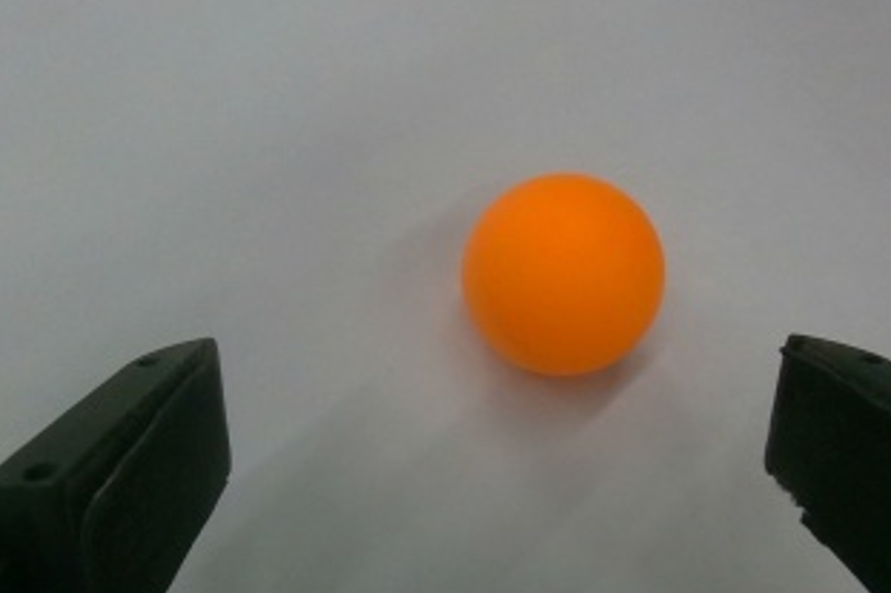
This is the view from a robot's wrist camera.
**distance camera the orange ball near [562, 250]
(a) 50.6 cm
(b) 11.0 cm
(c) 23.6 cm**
(b)

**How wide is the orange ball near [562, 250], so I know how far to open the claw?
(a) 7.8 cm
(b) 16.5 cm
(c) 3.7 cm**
(c)

